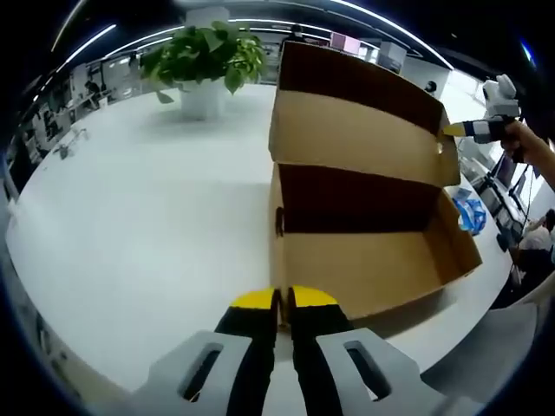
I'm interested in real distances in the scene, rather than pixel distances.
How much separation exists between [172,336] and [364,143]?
31.7 centimetres

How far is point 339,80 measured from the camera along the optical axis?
7.55 inches

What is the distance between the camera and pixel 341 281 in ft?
0.622

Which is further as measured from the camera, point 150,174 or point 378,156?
point 150,174

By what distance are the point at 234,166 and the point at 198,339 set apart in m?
0.302

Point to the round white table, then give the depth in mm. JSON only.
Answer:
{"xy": [139, 217], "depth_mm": 216}

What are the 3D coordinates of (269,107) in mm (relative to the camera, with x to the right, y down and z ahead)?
(-54, -350, 577)

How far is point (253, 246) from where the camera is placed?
0.725 ft

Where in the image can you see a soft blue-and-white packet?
(469, 211)

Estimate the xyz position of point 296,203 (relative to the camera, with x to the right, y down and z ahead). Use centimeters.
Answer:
(1.4, -0.4, 22.0)

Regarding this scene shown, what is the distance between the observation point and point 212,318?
154mm

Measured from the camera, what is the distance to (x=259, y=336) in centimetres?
6.2

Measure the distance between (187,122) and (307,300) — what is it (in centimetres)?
54.0

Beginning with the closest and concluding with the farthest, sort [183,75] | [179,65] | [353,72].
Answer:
[353,72] → [179,65] → [183,75]

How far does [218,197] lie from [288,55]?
0.221 metres

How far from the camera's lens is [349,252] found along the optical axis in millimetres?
216

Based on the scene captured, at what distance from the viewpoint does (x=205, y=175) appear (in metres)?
0.294

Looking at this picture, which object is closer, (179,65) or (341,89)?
(341,89)

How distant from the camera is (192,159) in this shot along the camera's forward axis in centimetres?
32.3
